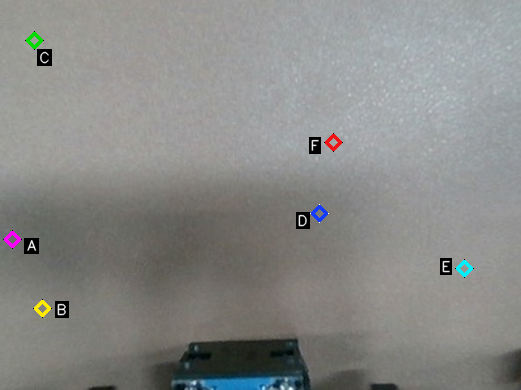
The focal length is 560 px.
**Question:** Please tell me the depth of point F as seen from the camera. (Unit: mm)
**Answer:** 151 millimeters

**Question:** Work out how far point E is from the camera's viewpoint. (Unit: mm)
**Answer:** 152 millimeters

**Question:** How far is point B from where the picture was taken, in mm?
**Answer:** 157 millimeters

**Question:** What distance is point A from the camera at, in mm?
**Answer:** 156 millimeters

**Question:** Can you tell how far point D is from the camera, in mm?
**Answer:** 152 millimeters

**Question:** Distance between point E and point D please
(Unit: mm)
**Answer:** 43 millimeters

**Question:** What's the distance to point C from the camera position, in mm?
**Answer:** 152 millimeters

